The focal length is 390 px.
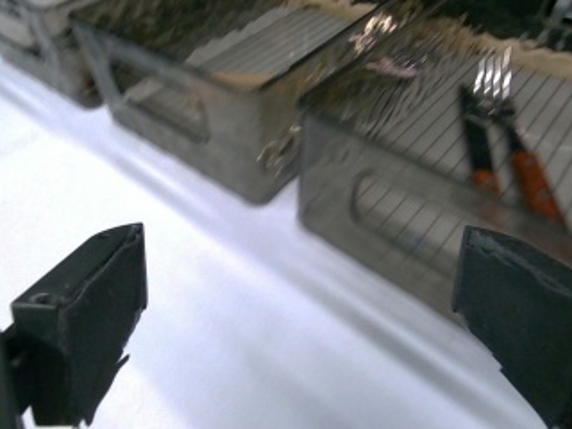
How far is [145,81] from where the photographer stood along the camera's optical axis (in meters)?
0.225

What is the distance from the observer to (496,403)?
158mm

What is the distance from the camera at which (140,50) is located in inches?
7.80

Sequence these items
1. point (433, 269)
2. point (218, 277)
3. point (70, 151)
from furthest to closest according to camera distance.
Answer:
1. point (70, 151)
2. point (218, 277)
3. point (433, 269)

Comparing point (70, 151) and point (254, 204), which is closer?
point (254, 204)

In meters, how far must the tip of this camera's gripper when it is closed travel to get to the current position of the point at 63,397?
0.069

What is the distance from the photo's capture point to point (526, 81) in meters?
0.309

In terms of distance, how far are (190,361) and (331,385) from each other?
6.2 centimetres

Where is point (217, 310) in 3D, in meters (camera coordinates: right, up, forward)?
(-0.033, -0.046, 0.185)

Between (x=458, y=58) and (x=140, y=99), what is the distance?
25.3cm

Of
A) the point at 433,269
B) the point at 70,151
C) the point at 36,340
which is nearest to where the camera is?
the point at 36,340

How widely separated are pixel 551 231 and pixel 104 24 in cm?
28.8

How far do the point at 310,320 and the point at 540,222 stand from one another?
10.0 centimetres

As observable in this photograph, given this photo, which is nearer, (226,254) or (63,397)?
(63,397)

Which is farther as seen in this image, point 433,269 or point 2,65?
point 2,65

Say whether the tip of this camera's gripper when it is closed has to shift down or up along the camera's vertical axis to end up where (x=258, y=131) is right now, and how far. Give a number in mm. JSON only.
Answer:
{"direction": "up", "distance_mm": 47}

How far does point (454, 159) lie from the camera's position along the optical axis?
25.0 cm

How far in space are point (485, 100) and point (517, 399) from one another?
210 millimetres

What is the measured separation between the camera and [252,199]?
0.224 m

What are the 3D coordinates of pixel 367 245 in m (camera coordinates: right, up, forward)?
(0.038, -0.015, 0.185)

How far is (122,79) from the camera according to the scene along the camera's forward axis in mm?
234

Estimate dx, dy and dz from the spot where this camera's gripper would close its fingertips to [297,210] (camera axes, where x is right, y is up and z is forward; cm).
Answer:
(0.4, 0.9, 9.5)

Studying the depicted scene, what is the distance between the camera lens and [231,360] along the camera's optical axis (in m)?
0.170

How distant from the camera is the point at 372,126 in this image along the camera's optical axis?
0.824 ft

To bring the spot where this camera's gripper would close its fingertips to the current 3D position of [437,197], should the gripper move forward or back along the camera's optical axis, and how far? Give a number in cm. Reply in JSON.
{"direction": "forward", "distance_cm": 2.7}

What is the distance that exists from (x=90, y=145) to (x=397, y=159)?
0.220 m

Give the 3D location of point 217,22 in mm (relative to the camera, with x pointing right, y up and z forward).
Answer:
(-64, 178, 355)
